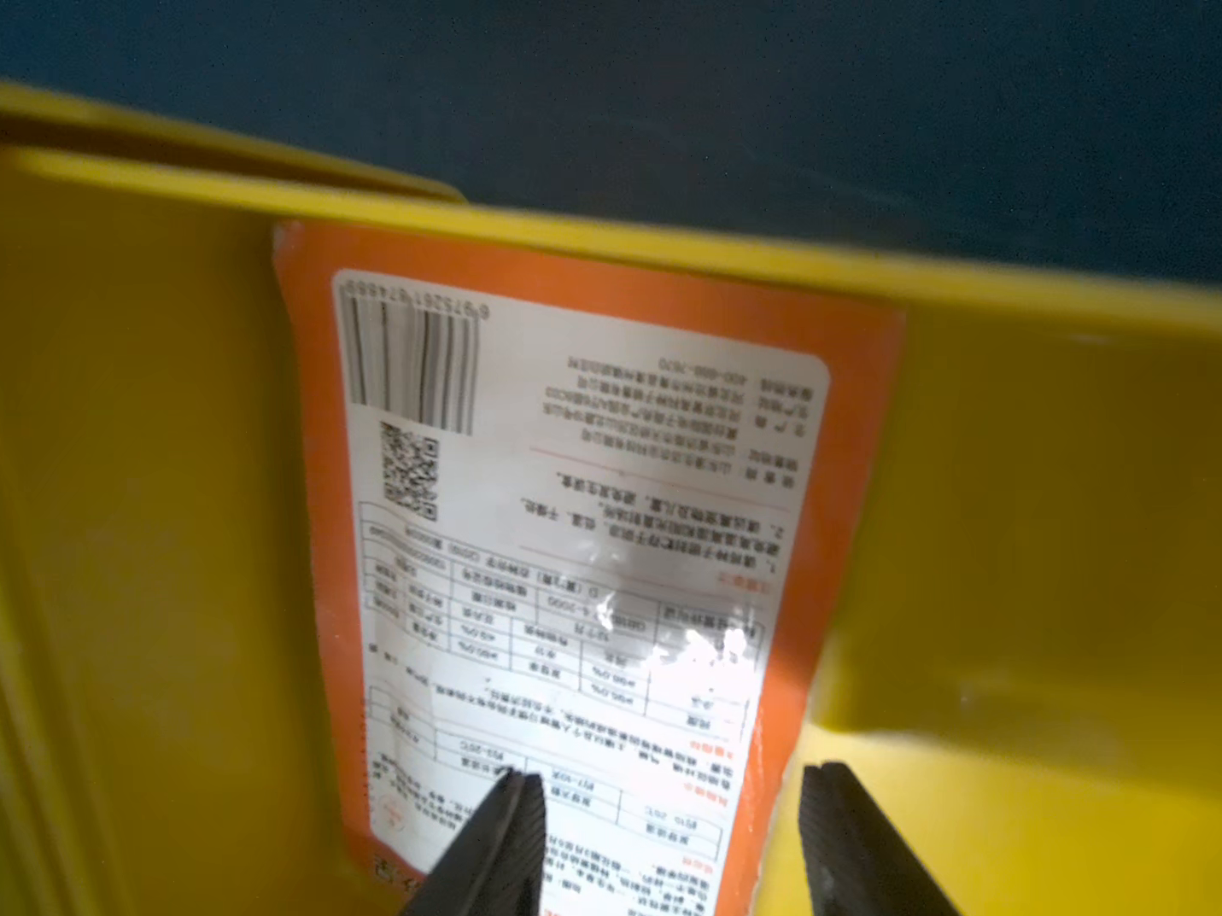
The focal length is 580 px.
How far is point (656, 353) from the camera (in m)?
0.082
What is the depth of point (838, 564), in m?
0.089
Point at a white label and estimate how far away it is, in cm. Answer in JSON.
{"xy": [583, 457], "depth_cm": 9.1}
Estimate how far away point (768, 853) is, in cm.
12.0
